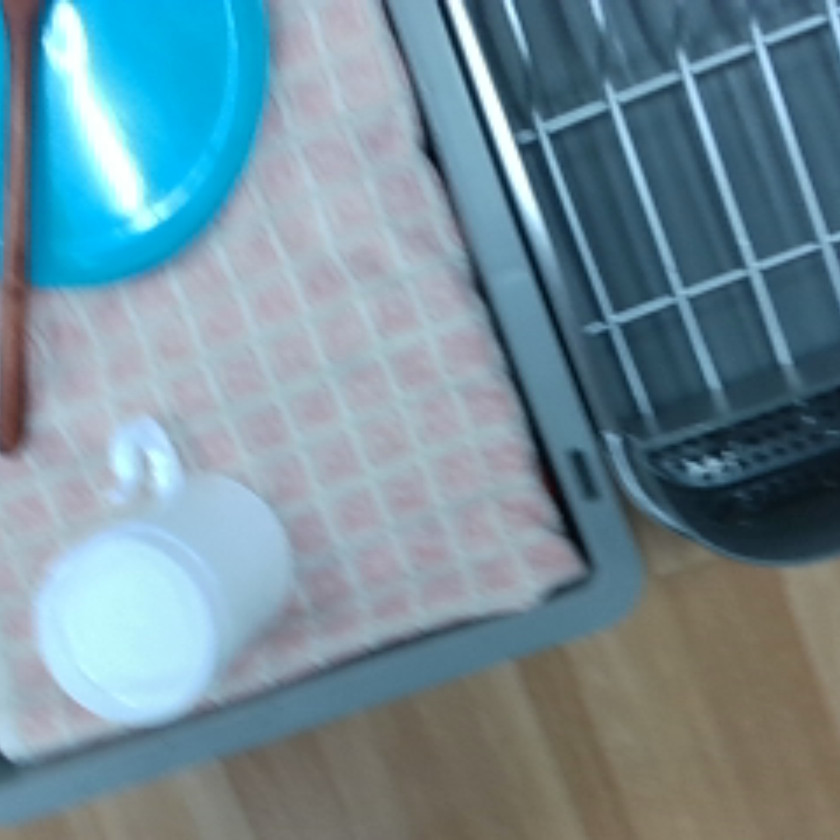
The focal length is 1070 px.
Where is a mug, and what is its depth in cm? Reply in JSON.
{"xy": [148, 610], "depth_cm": 36.1}
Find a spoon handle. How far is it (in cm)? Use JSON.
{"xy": [15, 253], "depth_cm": 41.6}
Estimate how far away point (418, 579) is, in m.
0.427
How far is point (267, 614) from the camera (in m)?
0.414
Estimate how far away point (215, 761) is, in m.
0.555
